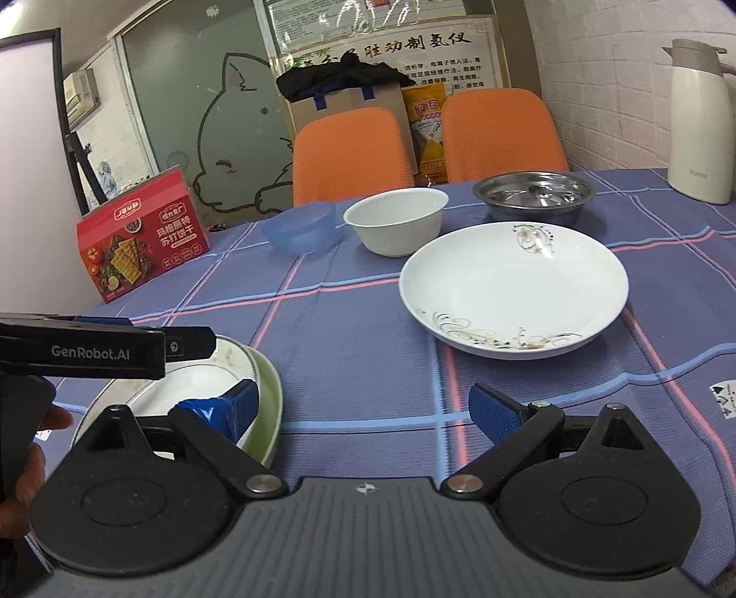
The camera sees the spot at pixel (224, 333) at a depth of 32.4 centimetres.
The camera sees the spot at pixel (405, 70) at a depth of 118.9 centimetres.
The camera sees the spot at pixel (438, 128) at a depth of 119.7 centimetres.
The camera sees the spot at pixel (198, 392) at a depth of 24.4 centimetres.
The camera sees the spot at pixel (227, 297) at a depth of 39.0 centimetres.
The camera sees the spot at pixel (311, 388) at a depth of 23.8 centimetres.
